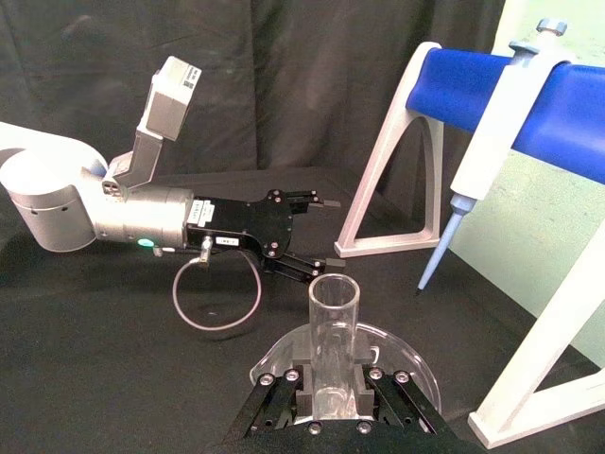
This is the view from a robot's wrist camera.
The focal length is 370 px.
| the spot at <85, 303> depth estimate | 40 centimetres. |
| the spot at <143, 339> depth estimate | 36 centimetres. |
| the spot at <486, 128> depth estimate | 29 centimetres. |
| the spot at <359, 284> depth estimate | 47 centimetres. |
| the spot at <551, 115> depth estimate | 27 centimetres. |
